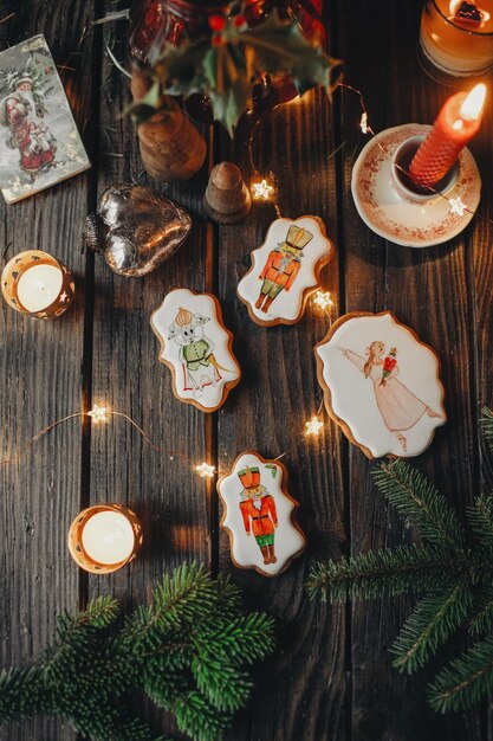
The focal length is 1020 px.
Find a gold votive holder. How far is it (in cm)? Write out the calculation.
Position in the image: (104, 537)
Endpoints: (71, 555), (138, 520)
Size in pixels = √((138 - 71)² + (555 - 520)²) = 76 px
Physical size ≈ 5.0 cm
Depth = focal length · physical size / size in pixels = 1020 · 5.0 / 76 = 67.1 cm
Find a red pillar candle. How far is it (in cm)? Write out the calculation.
Position in the image: (447, 137)
Endpoints: (416, 185), (482, 84)
Size in pixels = √((482 - 416)² + (185 - 84)²) = 121 px
Physical size ≈ 7.2 cm
Depth = focal length · physical size / size in pixels = 1020 · 7.2 / 121 = 60.7 cm
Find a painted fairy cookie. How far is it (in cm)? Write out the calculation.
Position in the image: (381, 385)
Endpoints: (344, 316), (419, 453)
Size in pixels = √((419 - 344)² + (453 - 316)²) = 156 px
Physical size ≈ 10.4 cm
Depth = focal length · physical size / size in pixels = 1020 · 10.4 / 156 = 68.0 cm
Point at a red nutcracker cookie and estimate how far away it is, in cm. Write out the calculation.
Position in the image: (260, 515)
Endpoints: (246, 452), (273, 575)
Size in pixels = √((273 - 246)² + (575 - 452)²) = 126 px
Physical size ≈ 8.2 cm
Depth = focal length · physical size / size in pixels = 1020 · 8.2 / 126 = 66.4 cm
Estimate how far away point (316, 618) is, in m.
0.667
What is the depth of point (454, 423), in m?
0.681
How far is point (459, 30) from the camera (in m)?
0.649
